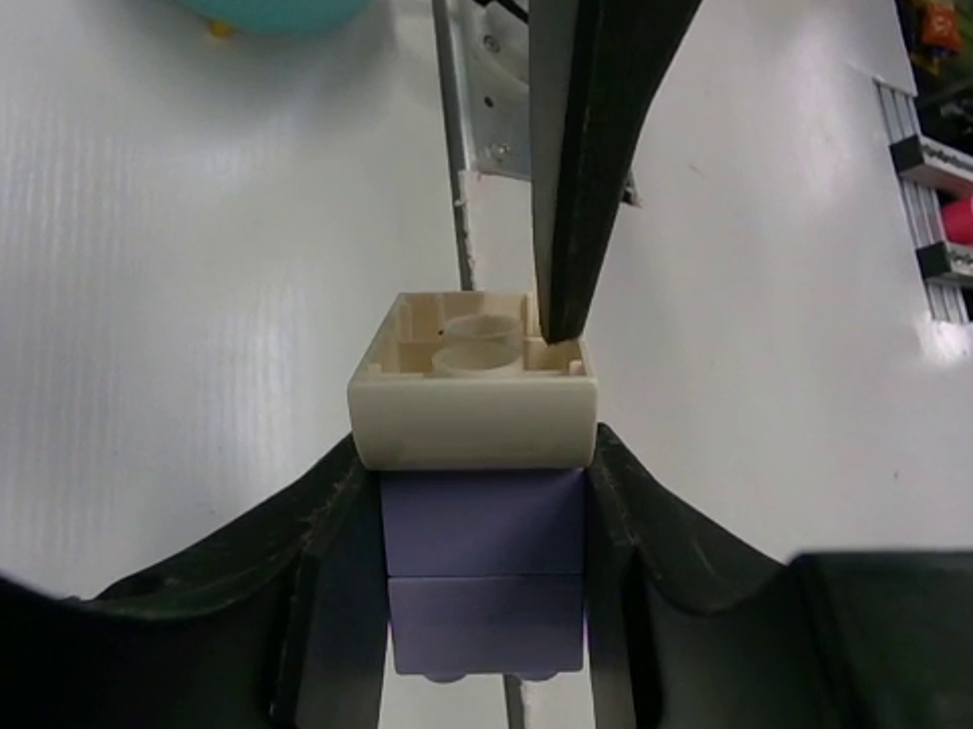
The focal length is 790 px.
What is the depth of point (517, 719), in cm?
35.0
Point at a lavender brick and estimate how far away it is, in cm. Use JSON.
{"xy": [483, 556], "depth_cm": 12.5}
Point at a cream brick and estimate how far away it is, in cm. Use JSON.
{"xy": [473, 386], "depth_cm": 10.3}
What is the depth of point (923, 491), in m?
0.627
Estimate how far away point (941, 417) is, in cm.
68.1
